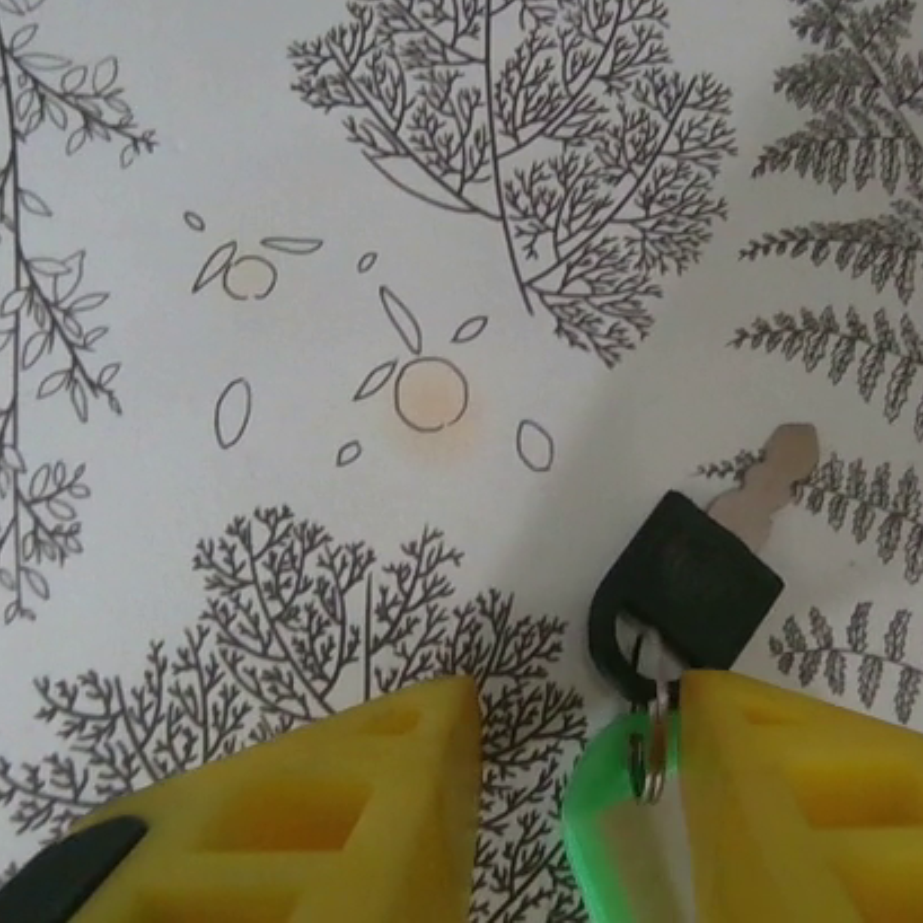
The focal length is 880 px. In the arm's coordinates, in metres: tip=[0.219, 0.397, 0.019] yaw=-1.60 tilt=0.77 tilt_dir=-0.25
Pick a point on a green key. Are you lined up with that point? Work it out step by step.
Green key: pixel (621, 822)
Where the gripper would land if it went straight down: (572, 714)
Error right in the image ≈ 0.005 m
Error up in the image ≈ -0.011 m
Image right, in the arm's axes = (cos(yaw), sin(yaw)) = (cos(-1.60), sin(-1.60)) = (-0.029, -1.000)
Image up, in the arm's axes = (-sin(yaw), cos(yaw)) = (1.000, -0.029)
Move = error right × image right + error up × image up = 0.005 × (-0.029, -1.000) + (-0.011) × (1.000, -0.029) = (-0.011, -0.005) m
Goal = tip + move = (0.219, 0.397) + (-0.011, -0.005) = (0.208, 0.392) m
Distance to move = √((-0.011)² + (-0.005)²) = 0.012 m
Lined up (within 0.02 m)? 0.012 < 0.02, so yes
